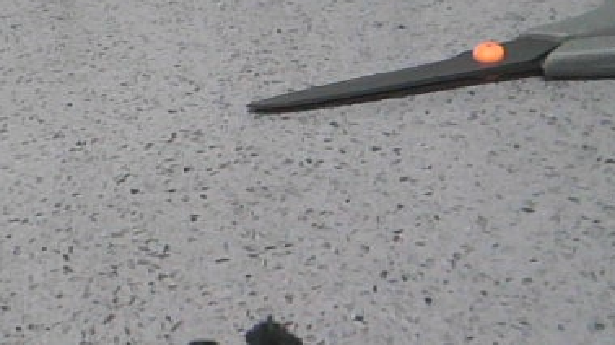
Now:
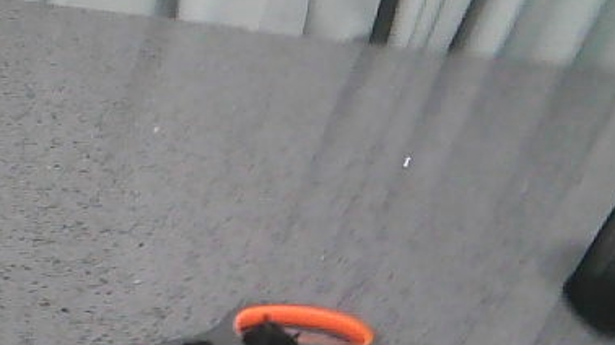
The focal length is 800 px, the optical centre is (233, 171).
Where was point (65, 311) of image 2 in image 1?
[402, 28]
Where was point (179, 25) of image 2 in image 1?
out of view
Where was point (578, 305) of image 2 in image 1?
out of view
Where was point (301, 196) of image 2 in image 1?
out of view
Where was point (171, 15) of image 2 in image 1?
out of view
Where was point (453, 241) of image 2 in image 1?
out of view
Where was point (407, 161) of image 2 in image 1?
out of view
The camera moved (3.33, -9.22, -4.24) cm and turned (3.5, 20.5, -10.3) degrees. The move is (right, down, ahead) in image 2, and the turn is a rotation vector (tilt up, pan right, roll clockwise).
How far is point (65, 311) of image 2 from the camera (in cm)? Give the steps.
Match in image 1: (402, 28)
Lens distortion: small
Corrected for the turn = (402, 28) rotated by (-3.5, -20.5, 10.3) degrees = (132, 86)
Shift in y = 86 - 311 = -225 px
Pixels from centre = 86 - 171 = -85 px
Depth = (focal length * move down - pixels from centre * move ahead) / shift = (800 * (-9.22) - (-85) * (-4.24)) / (-225) = (-7376 - 360.4) / (-225) = -7736.4 / (-225) = 34.4 cm
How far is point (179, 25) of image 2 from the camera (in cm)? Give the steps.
Match in image 1: out of view, so can't triangulate
Depth ≈ 66.3 cm
